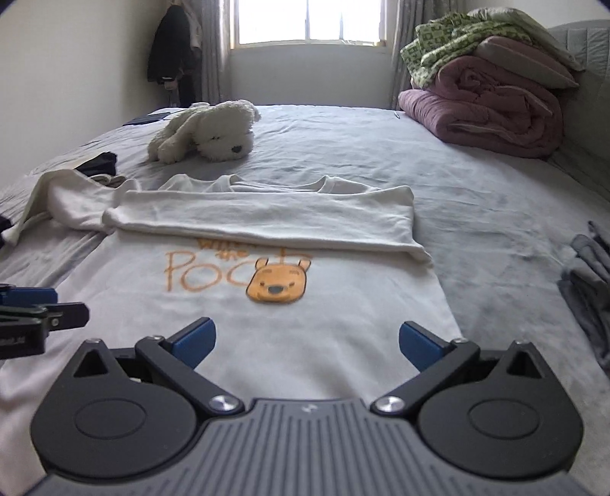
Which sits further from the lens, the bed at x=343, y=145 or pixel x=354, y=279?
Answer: bed at x=343, y=145
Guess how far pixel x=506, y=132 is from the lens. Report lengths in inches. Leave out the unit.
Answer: 26.0
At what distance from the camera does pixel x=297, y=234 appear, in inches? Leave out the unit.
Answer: 10.7
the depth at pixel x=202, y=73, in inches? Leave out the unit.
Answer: 79.6
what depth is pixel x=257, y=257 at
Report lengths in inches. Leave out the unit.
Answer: 9.8
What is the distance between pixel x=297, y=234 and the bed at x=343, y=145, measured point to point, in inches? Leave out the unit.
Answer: 15.7
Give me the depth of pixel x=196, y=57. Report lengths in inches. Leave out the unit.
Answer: 74.4
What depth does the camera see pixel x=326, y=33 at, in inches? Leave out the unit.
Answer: 76.7
